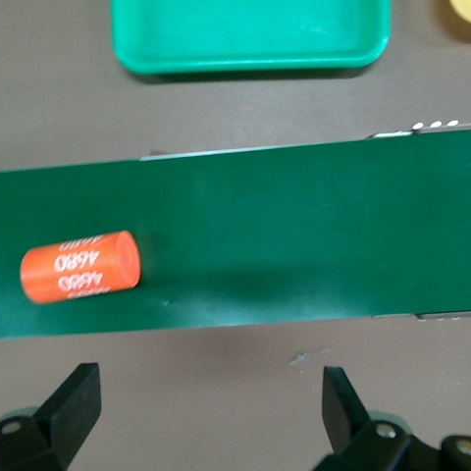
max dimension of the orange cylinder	9.2 cm.
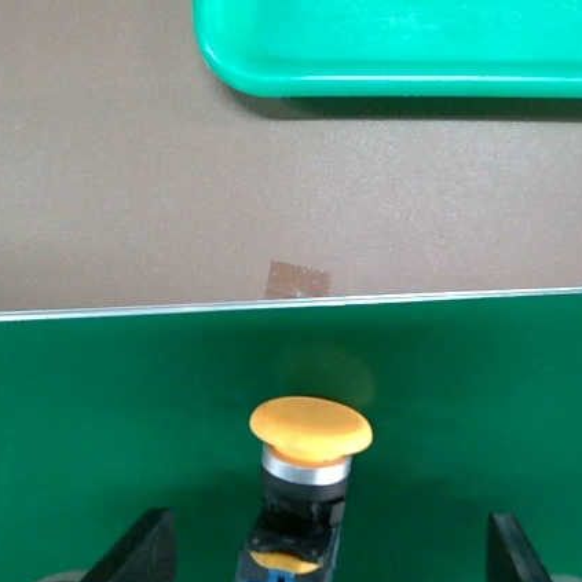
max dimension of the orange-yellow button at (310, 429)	3.8 cm.
